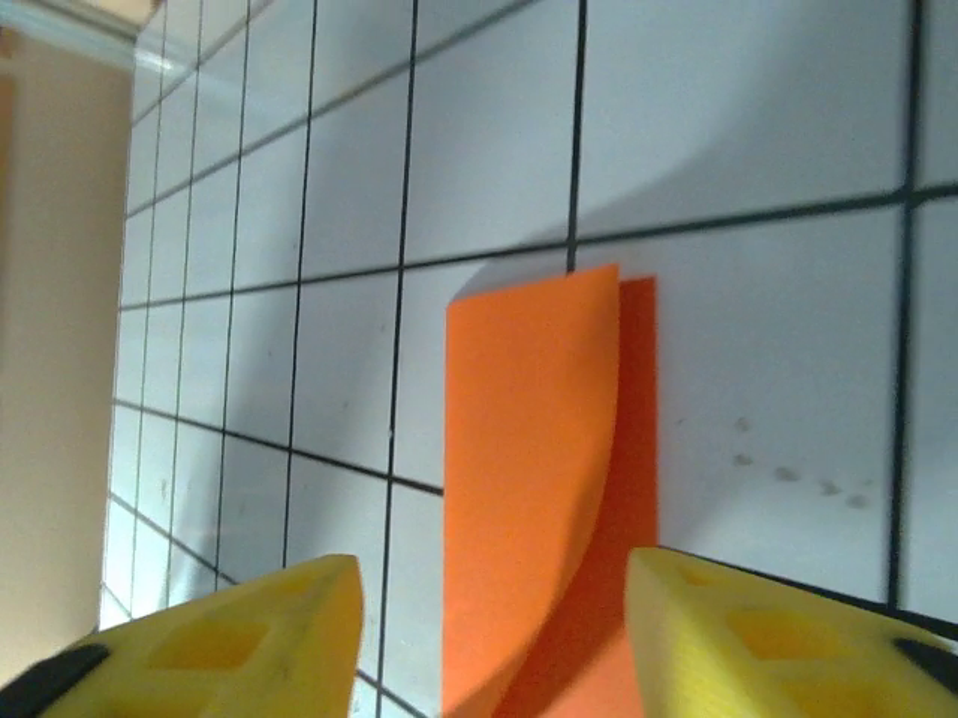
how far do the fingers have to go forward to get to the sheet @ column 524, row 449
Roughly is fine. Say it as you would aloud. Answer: Twelve centimetres.
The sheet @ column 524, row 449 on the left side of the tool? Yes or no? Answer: No.
